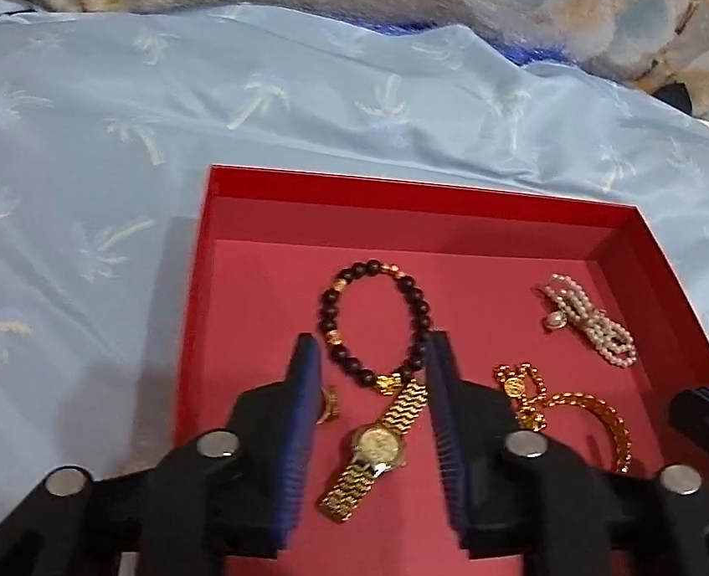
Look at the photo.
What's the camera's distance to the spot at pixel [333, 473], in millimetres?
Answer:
202 mm
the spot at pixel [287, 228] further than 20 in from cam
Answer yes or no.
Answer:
no
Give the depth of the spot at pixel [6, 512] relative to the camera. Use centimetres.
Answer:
15.5 cm
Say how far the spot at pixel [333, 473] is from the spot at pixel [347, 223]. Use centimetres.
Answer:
12.3 cm
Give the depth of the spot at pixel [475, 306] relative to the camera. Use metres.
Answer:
0.268 m
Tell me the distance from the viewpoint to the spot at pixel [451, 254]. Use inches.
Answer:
11.2 in
